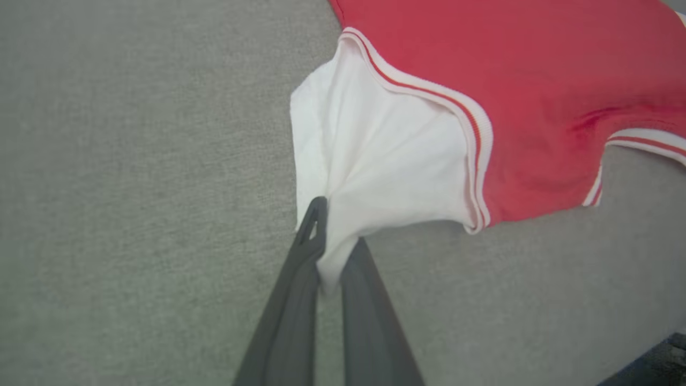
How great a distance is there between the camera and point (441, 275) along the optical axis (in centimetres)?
14.2

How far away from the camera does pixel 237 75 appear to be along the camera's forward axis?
6.92 inches

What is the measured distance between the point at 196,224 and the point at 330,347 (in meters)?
0.093

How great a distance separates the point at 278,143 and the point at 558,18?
28.4cm

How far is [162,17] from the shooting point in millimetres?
200

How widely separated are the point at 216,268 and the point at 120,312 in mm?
49

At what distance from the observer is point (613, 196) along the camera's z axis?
169 mm

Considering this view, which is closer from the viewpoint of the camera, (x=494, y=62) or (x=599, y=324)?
(x=599, y=324)

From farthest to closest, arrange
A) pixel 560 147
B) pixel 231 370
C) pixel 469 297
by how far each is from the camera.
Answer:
pixel 560 147 → pixel 469 297 → pixel 231 370

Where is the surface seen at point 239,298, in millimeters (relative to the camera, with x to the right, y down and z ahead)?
(-51, 56, 128)

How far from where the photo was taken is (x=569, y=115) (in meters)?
0.187

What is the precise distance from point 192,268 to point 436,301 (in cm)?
12.8

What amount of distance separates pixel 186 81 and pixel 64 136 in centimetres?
8.0

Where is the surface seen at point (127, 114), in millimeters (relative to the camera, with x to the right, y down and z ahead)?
(-136, -44, 159)

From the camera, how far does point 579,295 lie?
14.7 cm

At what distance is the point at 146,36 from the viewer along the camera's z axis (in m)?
0.190

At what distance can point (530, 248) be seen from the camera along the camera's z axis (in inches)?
5.97

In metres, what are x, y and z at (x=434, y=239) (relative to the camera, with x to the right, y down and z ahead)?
(0.051, 0.031, 0.147)

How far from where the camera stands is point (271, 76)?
17.7 centimetres

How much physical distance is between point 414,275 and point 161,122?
0.175 m

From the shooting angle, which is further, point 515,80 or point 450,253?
point 515,80

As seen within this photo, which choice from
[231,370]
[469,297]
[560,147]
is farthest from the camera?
[560,147]

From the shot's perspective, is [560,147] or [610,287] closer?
[610,287]
